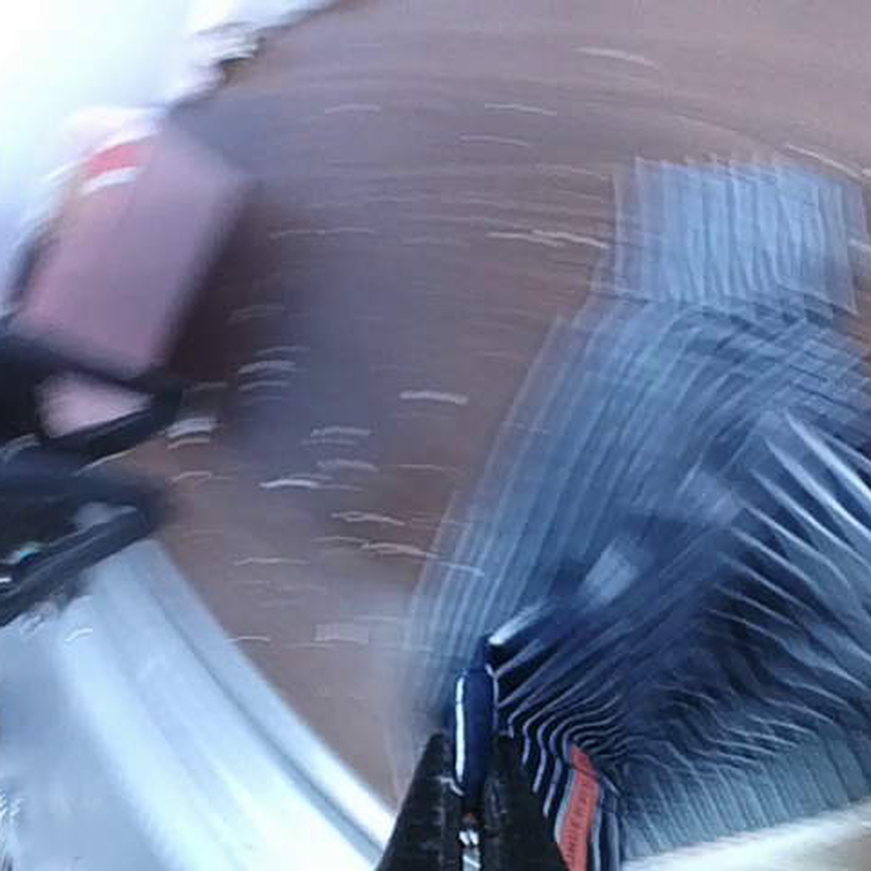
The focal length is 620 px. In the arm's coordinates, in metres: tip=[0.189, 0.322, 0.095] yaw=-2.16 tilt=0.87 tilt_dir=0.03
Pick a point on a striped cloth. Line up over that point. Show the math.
Striped cloth: at (723, 630)
Spot straight below the gripper: (643, 686)
Gap right in the image: about 0.022 m
Gap up in the image: about 0.015 m
Image right, in the arm's axes = (cos(yaw), sin(yaw)) = (cos(-2.16), sin(-2.16)) = (-0.556, -0.831)
Image up, in the arm's axes = (-sin(yaw), cos(yaw)) = (0.831, -0.556)
Move = gap right * image right + gap up * image up = 0.022 * (-0.556, -0.831) + 0.015 * (0.831, -0.556) = (0.000, -0.027) m
Goal = tip + move = (0.189, 0.322) + (0.000, -0.027) = (0.189, 0.295) m
Length of the move = sqrt(0.000^2 + (-0.027)^2) = 0.027 m
Lined up already (within 0.02 m)? 0.027 >= 0.02, so no
